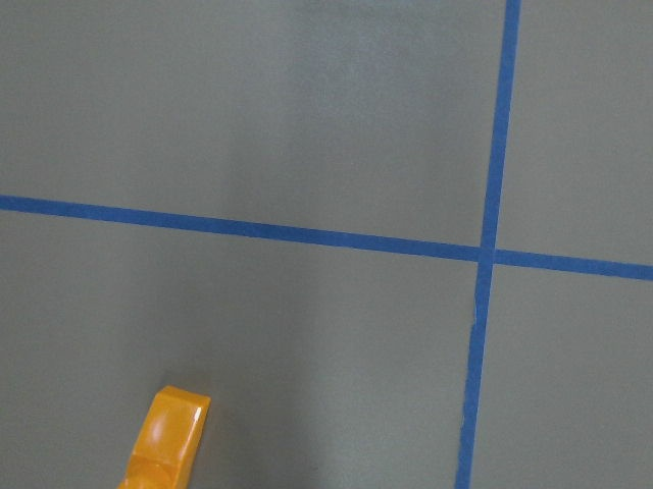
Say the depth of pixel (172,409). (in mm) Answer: That's 292 mm.
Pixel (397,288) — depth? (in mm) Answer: Somewhere near 315 mm.
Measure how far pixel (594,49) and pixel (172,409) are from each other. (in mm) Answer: The distance is about 362 mm.
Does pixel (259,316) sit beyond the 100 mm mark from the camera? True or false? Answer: True.
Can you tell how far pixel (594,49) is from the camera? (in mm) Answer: About 317 mm from the camera.
